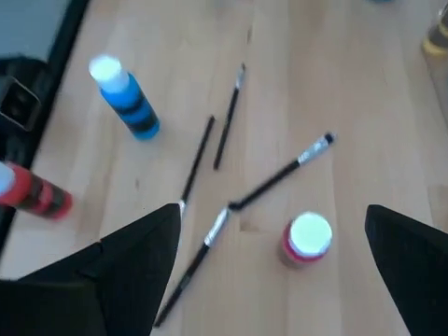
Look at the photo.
Prompt: Taking x to grow rightward, would the offset dx = x_object - x_centre for the blue bottle at (121, 92) be negative or positive?
Response: Negative

Prompt: If you read the image row by row starting at the top edge, which of the small red paint bottle at (9, 186) or the blue bottle at (121, 92) comes up first?
Response: The blue bottle

